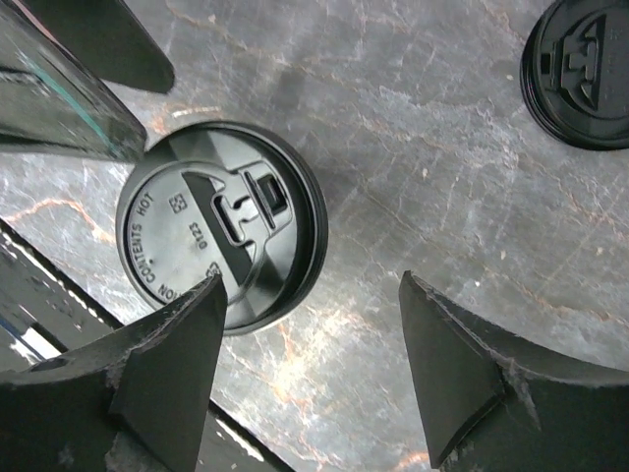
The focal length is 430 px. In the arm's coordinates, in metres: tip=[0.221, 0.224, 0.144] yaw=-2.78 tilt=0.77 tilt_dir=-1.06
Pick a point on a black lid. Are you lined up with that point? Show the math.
Black lid: at (617, 56)
Going straight down, the gripper lands at: (319, 273)
Gap right in the image ≈ 0.150 m
Gap up in the image ≈ 0.105 m
Image right, in the arm's axes = (cos(yaw), sin(yaw)) = (cos(-2.78), sin(-2.78)) = (-0.935, -0.354)
Image up, in the arm's axes = (-sin(yaw), cos(yaw)) = (0.354, -0.935)
Move = gap right × image right + gap up × image up = 0.150 × (-0.935, -0.354) + 0.105 × (0.354, -0.935) = (-0.103, -0.151) m
Goal = tip + move = (0.221, 0.224) + (-0.103, -0.151) = (0.118, 0.073) m
Length of the move = √((-0.103)² + (-0.151)²) = 0.183 m
Lined up (within 0.02 m)? 0.183 ≥ 0.02, so no
